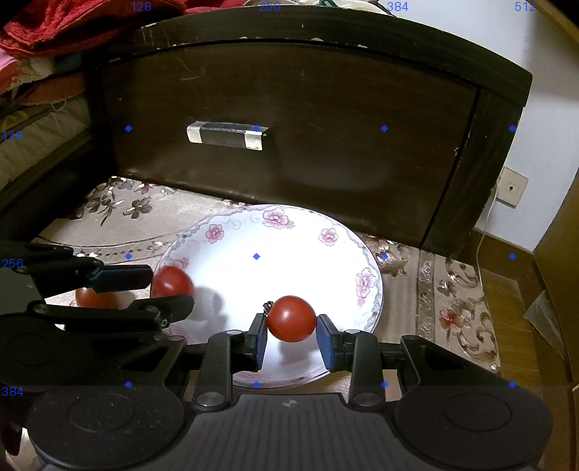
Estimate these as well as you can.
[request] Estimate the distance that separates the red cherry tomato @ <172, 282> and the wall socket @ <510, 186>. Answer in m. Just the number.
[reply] 0.733
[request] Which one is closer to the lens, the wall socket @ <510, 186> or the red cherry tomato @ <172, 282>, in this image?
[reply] red cherry tomato
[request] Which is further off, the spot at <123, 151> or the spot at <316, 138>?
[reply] spot at <123, 151>
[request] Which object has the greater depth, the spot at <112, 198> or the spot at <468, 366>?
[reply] spot at <112, 198>
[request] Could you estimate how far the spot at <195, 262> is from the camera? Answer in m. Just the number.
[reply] 0.229
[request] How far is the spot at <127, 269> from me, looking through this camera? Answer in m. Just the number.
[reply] 0.159
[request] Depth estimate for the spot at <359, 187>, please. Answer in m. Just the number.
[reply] 0.251
